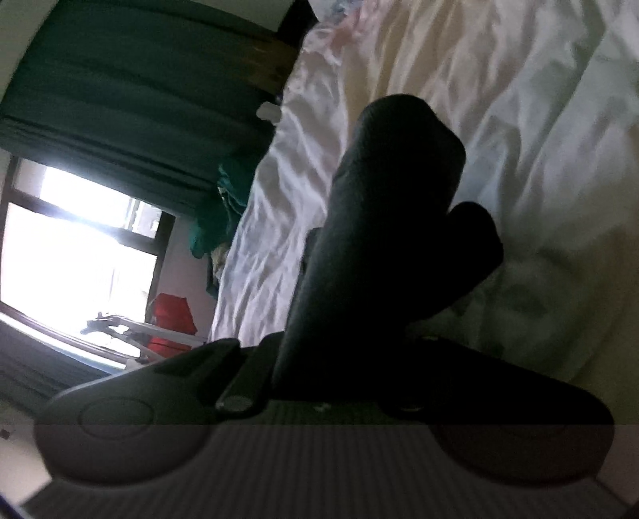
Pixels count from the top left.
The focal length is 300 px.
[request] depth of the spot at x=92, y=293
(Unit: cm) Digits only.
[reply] 156.3
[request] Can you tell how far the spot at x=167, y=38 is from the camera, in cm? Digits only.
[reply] 123.8
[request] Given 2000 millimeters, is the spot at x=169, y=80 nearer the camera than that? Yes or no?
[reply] yes
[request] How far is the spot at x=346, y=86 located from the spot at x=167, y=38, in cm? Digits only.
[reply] 166.4
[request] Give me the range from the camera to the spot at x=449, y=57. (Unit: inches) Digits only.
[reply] 8.1
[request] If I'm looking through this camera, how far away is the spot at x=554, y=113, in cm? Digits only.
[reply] 11.7
